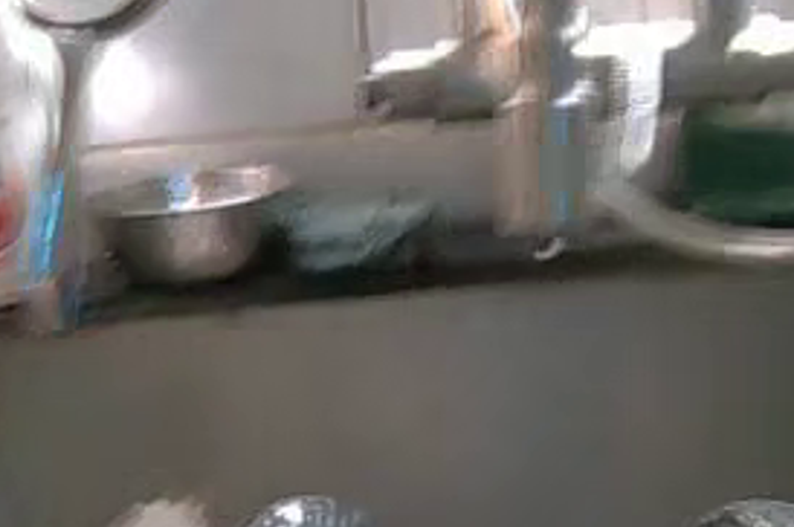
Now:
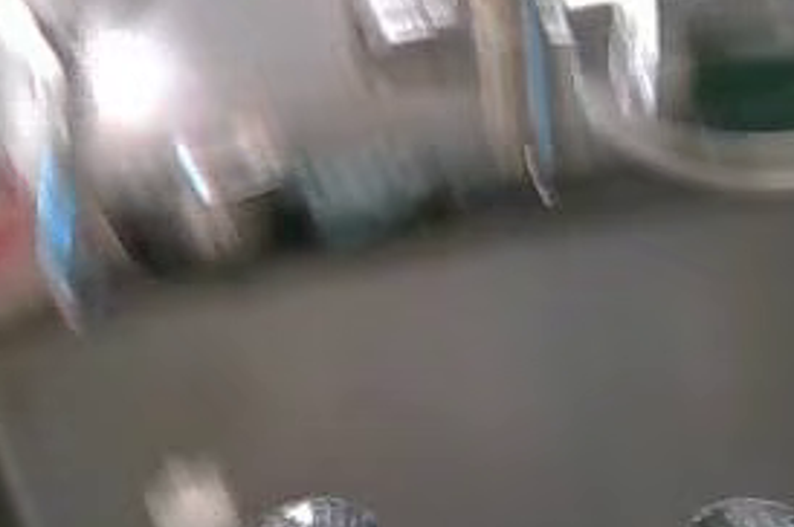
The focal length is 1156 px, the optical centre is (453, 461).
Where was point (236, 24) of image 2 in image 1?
[239, 43]
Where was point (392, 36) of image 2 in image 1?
[398, 71]
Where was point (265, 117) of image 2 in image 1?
[259, 138]
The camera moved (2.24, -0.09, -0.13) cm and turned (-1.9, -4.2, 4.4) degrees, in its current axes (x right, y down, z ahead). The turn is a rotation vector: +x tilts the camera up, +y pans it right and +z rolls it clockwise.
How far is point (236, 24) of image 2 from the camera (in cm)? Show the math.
In image 1: (239, 43)
Lens distortion: small
Corrected for the turn = (239, 43) rotated by (1.9, 4.2, -4.4) degrees = (291, 19)
Shift in x = 291 - 236 = 55 px
Pixels from centre = 291 - 453 = -162 px
Depth = (focal length * move right - pixels from centre * move ahead) / shift = (1156 * 2.24 - (-162) * (-0.13)) / 55 = (2589.44 - 21.06) / 55 = 2568.38 / 55 = 46.7 cm
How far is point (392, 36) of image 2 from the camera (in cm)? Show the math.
In image 1: (398, 71)
Lens distortion: small
Corrected for the turn = (398, 71) rotated by (1.9, 4.2, -4.4) degrees = (451, 31)
Shift in x = 451 - 392 = 59 px
Pixels from centre = 451 - 453 = -2 px
Depth = (focal length * move right - pixels from centre * move ahead) / shift = (1156 * 2.24 - (-2) * (-0.13)) / 59 = (2589.44 - 0.26) / 59 = 2589.18 / 59 = 43.9 cm
